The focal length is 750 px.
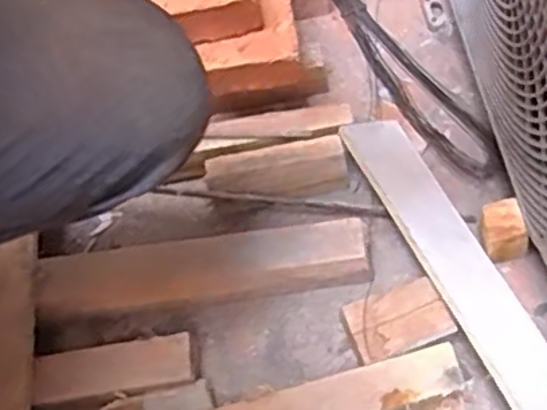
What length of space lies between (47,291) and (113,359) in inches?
3.29

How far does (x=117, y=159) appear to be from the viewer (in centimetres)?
42.6

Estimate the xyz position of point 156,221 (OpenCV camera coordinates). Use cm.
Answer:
(-10.7, 1.3, 76.4)

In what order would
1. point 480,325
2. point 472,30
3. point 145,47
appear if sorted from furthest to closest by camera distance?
point 472,30, point 480,325, point 145,47

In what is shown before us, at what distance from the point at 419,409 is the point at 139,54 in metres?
0.392

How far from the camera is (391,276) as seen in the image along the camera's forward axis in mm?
702

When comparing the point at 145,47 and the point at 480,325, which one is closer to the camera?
the point at 145,47

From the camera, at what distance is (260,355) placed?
2.270 ft

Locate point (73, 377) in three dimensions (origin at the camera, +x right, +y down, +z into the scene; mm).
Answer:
(-151, 133, 650)

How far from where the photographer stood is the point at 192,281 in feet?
2.227

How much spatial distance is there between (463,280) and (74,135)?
364 mm

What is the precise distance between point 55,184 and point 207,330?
1.032ft

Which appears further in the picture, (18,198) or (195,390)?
(195,390)

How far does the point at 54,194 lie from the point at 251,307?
315mm

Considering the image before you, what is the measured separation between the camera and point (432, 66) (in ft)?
2.576

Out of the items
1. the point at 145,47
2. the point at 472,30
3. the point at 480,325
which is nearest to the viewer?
the point at 145,47

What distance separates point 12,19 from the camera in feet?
1.342

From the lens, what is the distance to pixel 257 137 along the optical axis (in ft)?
2.386

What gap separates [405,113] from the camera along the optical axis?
30.01 inches

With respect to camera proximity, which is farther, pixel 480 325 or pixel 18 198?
pixel 480 325

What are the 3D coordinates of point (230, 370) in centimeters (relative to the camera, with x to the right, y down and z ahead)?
(-3.2, 14.2, 68.9)

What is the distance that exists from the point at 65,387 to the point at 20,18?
0.338m

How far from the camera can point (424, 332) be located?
643 mm
